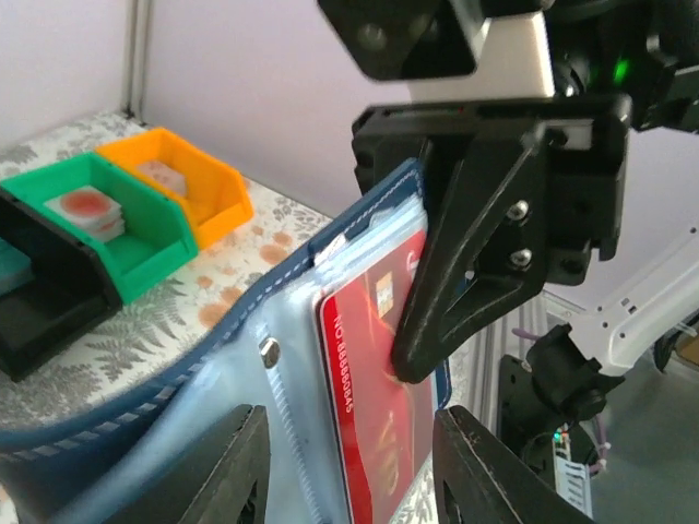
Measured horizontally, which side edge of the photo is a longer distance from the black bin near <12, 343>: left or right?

Right

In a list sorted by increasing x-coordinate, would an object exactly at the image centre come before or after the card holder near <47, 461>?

After

